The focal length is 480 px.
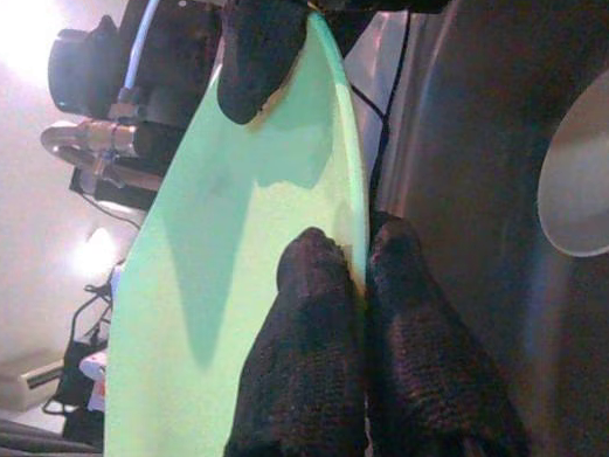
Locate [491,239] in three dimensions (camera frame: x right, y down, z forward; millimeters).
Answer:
(193, 11, 481)

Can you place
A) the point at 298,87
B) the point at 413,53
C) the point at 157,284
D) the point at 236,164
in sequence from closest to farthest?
1. the point at 298,87
2. the point at 236,164
3. the point at 157,284
4. the point at 413,53

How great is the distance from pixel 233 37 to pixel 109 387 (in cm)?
21.4

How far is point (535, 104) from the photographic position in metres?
0.475

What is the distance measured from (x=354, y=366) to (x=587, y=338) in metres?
0.416

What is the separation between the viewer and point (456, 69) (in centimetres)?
48.0

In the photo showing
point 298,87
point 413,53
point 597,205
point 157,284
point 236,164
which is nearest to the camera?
point 298,87

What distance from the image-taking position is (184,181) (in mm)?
236

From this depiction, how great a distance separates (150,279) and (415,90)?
14.63 inches

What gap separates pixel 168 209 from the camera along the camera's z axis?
248mm

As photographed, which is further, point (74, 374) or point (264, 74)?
point (74, 374)

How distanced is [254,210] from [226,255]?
0.027 meters

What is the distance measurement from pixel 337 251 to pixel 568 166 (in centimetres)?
43.0

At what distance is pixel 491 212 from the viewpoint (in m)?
0.485

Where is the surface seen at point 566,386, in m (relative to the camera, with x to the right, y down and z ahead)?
(0.230, 0.138, 0.410)

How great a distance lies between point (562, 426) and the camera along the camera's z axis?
0.405 metres

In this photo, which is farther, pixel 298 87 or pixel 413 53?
pixel 413 53

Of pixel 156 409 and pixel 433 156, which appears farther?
pixel 433 156

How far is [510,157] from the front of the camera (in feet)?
1.599

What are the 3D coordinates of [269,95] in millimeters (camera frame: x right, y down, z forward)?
(-12, -46, 164)

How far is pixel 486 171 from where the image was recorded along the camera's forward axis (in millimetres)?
490

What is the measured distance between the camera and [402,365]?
0.063 metres

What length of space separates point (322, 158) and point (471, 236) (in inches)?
15.25
